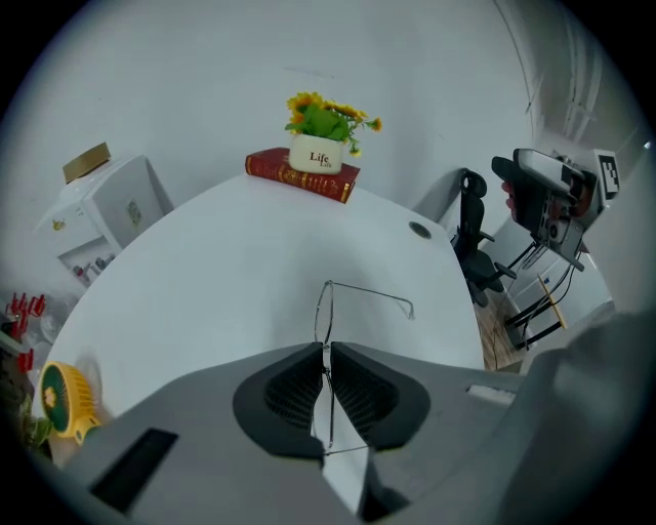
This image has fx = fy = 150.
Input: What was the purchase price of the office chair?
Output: Cannot be determined.
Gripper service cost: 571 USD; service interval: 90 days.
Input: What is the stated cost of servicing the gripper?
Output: The stated cost of servicing the gripper is 571 USD.
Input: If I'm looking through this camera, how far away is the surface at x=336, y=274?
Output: ~21.3 centimetres.
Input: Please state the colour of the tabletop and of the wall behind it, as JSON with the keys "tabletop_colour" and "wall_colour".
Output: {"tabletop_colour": "white", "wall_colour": "white"}
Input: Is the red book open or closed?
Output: The red book is closed.
